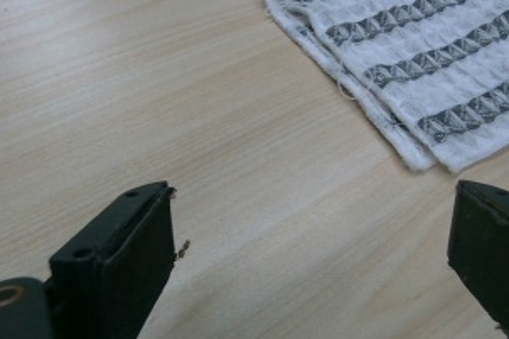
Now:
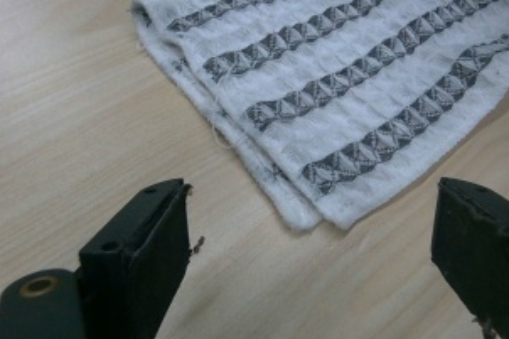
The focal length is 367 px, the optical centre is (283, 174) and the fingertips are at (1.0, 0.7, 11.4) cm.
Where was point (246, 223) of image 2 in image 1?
[371, 160]
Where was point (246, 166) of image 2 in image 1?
[368, 115]
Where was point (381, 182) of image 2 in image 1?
[485, 140]
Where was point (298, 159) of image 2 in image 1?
[414, 113]
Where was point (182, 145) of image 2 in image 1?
[310, 95]
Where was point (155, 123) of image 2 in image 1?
[287, 75]
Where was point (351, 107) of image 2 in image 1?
[455, 77]
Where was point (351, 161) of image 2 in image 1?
[460, 118]
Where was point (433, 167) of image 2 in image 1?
out of view
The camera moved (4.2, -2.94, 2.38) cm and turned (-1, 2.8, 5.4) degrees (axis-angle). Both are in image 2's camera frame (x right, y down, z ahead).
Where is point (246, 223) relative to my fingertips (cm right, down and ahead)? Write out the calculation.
Match in image 1: (371, 160)
Lens distortion: small
Corrected for the turn = (371, 160) rotated by (1, -2.8, -5.4) degrees = (350, 146)
Parallax in x = 350 - 246 = 104 px
Pixels from centre = 350 - 283 = 67 px
Depth = (focal length × move right - pixels from centre × move ahead) / parallax = (367 × 4.2 - 67 × 2.38) / 104 = (1541.4 - 159.46) / 104 = 1381.94 / 104 = 13.3 cm
Right of the camera = (x - centre x) × depth / focal length = (246 - 283) × 13.3 / 367 = -1.3 cm
Down from the camera = (y - centre y) × depth / focal length = (223 - 174) × 13.3 / 367 = 1.8 cm
From the fingertips = (right, down, depth) - fingertips = (-1.3, 1.8, 13.3) - (1.0, 0.7, 11.4) = (-2.3, 1.1, 1.9) cm
Would the fingertips close on that exact spot? no
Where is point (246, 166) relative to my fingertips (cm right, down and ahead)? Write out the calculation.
Match in image 1: (368, 115)
Lens distortion: small
Corrected for the turn = (368, 115) rotated by (1, -2.8, -5.4) degrees = (343, 102)
Parallax in x = 343 - 246 = 97 px
Pixels from centre = 343 - 283 = 60 px
Depth = (focal length × move right - pixels from centre × move ahead) / parallax = (367 × 4.2 - 60 × 2.38) / 97 = (1541.4 - 142.8) / 97 = 1398.6 / 97 = 14.4 cm
Right of the camera = (x - centre x) × depth / focal length = (246 - 283) × 14.4 / 367 = -1.5 cm
Down from the camera = (y - centre y) × depth / focal length = (166 - 174) × 14.4 / 367 = -0.3 cm
From the fingertips = (right, down, depth) - fingertips = (-1.5, -0.3, 14.4) - (1.0, 0.7, 11.4) = (-2.5, -1.0, 3.0) cm
Would the fingertips close on that exact spot? no
